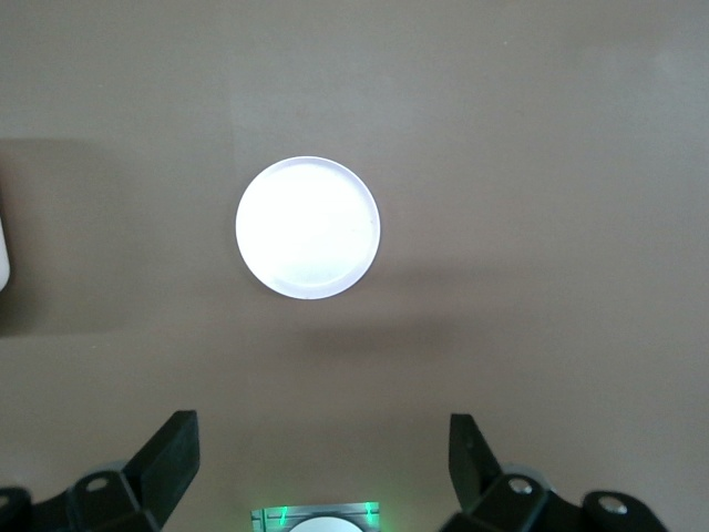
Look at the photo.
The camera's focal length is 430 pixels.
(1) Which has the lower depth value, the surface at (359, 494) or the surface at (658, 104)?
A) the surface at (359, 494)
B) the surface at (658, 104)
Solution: B
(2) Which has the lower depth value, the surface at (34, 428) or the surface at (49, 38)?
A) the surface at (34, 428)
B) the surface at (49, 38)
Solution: B
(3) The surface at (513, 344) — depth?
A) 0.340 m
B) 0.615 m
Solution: B
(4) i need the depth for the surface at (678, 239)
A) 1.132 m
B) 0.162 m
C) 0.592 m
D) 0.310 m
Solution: C
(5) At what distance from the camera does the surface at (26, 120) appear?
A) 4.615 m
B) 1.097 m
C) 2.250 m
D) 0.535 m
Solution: D
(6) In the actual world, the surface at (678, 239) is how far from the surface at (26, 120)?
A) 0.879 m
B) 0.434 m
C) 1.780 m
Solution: A
